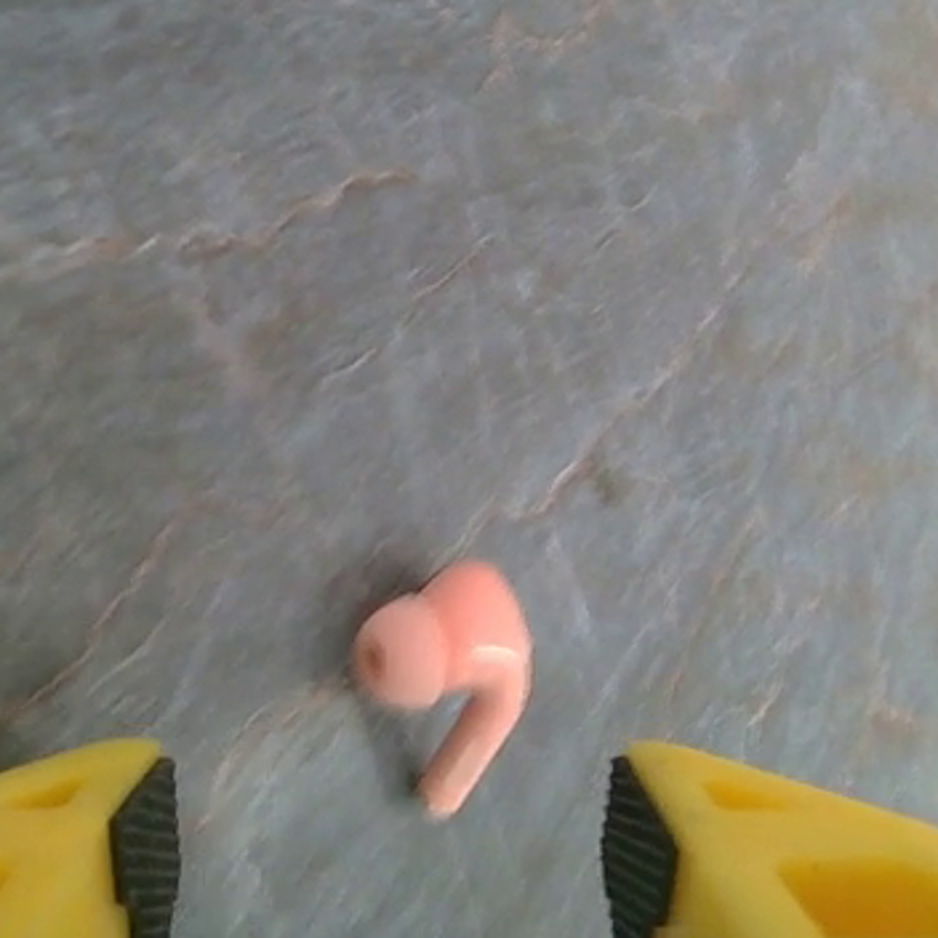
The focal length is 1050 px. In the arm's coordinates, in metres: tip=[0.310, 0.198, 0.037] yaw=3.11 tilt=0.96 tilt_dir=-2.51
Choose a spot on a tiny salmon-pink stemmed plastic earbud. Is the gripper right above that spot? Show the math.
Tiny salmon-pink stemmed plastic earbud: pixel (457, 635)
Going straight down, the gripper lands at: (207, 743)
Gap right in the picture ≈ 0.029 m
Gap up in the picture ≈ 0.009 m
Picture right, in the arm's axes = (cos(yaw), sin(yaw)) = (cos(3.11), sin(3.11)) = (-1.000, 0.032)
Picture up, in the arm's axes = (-sin(yaw), cos(yaw)) = (-0.032, -1.000)
Move = gap right × picture right + gap up × picture up = 0.029 × (-1.000, 0.032) + 0.009 × (-0.032, -1.000) = (-0.029, -0.008) m
Goal = tip + move = (0.310, 0.198) + (-0.029, -0.008) = (0.281, 0.190) m
Distance to move = √((-0.029)² + (-0.008)²) = 0.030 m
Lined up (within 0.02 m)? 0.030 ≥ 0.02, so no
